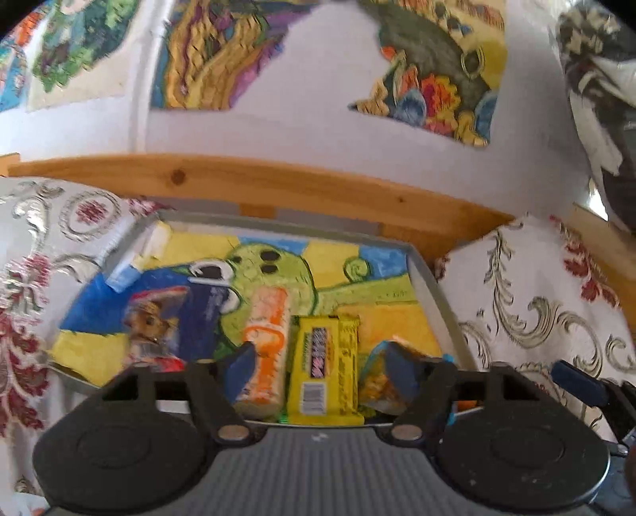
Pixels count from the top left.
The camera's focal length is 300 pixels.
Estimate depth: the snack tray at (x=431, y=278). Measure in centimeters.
33.8
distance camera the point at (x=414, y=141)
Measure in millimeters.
400
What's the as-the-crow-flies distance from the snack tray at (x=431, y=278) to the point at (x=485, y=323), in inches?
3.5
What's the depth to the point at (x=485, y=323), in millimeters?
273
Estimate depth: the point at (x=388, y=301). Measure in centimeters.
33.9
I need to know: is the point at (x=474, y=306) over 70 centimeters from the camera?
no
